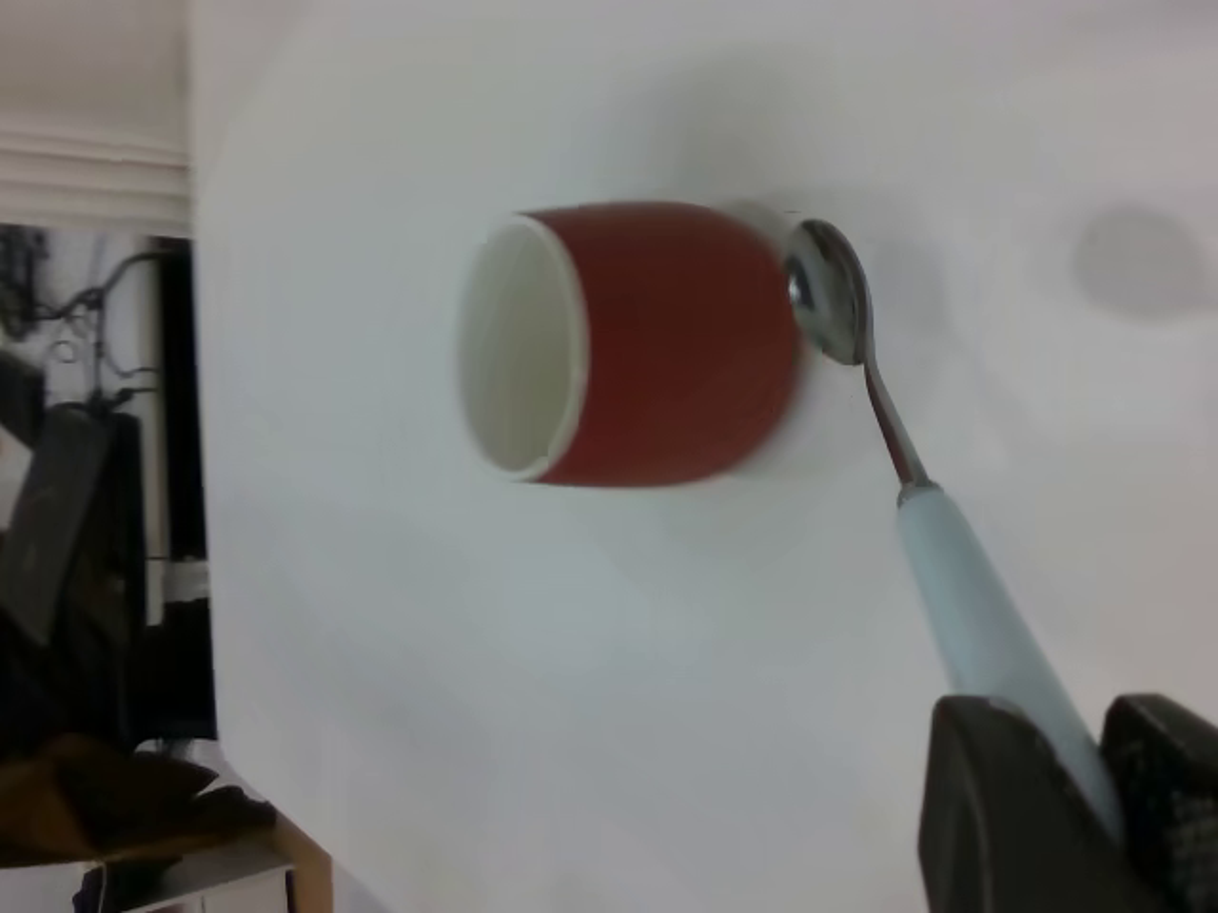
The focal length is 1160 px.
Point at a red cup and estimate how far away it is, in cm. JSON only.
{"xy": [632, 341], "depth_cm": 31.8}
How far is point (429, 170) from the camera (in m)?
0.547
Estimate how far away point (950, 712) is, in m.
0.119
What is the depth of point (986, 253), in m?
0.308
